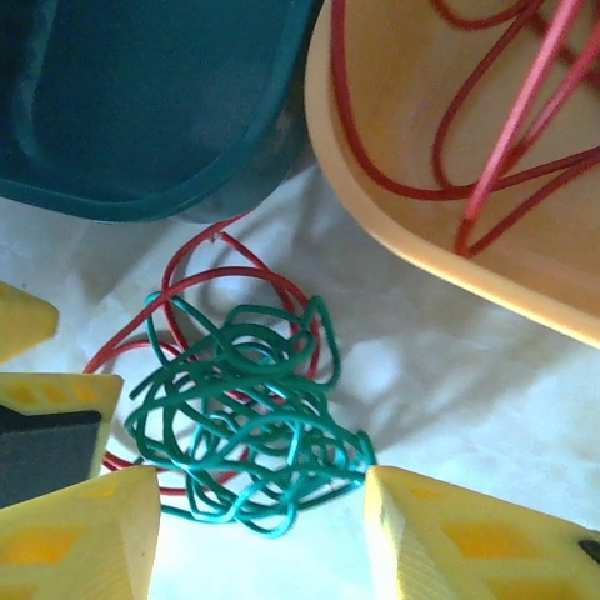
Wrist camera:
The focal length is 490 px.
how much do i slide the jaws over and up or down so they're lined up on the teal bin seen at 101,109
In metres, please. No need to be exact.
Left: 0.07 m and up: 0.06 m

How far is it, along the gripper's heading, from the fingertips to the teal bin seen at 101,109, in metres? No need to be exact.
0.16 m

